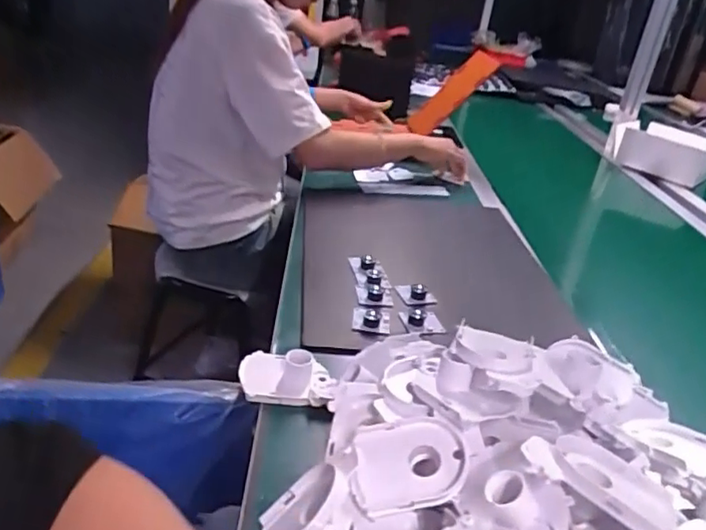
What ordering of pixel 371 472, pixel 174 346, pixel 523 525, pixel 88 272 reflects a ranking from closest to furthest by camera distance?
1. pixel 523 525
2. pixel 371 472
3. pixel 174 346
4. pixel 88 272

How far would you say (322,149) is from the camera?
1.03 meters

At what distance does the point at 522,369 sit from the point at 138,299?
4.330 ft

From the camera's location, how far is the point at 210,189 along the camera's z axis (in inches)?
44.19

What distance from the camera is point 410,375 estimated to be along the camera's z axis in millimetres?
510

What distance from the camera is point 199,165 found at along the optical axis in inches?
42.64

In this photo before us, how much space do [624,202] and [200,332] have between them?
3.546 ft

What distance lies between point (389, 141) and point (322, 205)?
0.17 metres

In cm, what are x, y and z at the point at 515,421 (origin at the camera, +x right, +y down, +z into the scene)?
(12.1, 11.7, 44.8)

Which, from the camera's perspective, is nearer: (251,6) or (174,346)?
(251,6)

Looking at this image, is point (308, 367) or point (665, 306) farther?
point (665, 306)

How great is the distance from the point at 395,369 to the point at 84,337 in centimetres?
143.8

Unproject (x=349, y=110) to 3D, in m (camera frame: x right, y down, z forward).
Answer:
(-0.007, -0.343, 1.327)

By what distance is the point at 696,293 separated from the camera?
1.34 m

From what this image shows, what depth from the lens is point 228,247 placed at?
119.1 centimetres

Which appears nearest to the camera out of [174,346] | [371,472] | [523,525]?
[523,525]

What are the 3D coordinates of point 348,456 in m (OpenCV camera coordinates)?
(-0.003, 0.139, 0.435)

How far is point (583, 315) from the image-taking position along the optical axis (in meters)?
1.62

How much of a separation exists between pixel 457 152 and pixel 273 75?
1.340 feet

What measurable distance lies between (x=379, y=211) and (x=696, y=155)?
76.6 cm

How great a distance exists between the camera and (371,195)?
111.7cm

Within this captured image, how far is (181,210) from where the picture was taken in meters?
1.17

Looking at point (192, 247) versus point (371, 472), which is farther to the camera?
point (192, 247)
